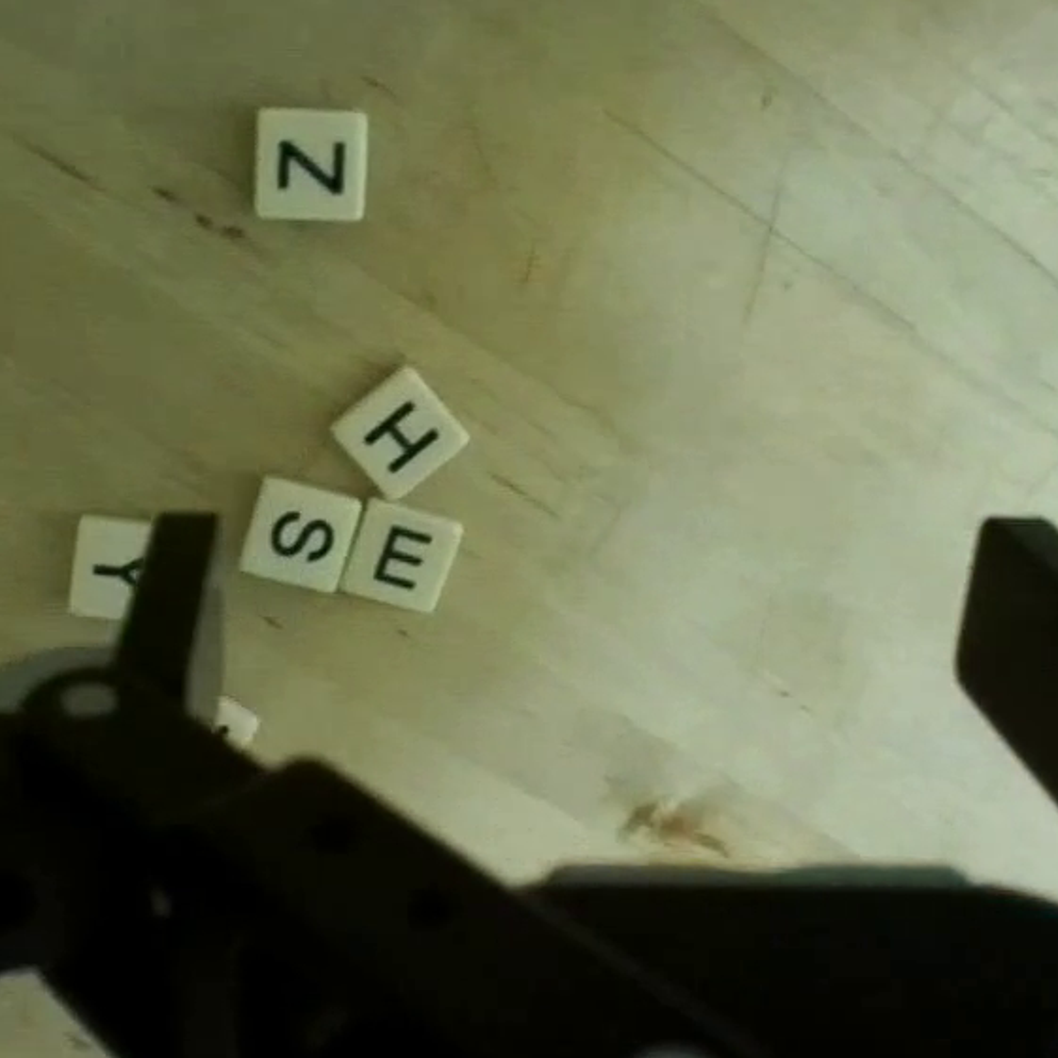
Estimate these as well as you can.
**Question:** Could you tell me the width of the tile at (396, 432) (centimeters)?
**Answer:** 1.9 centimeters

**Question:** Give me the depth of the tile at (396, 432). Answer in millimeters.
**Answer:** 251 millimeters

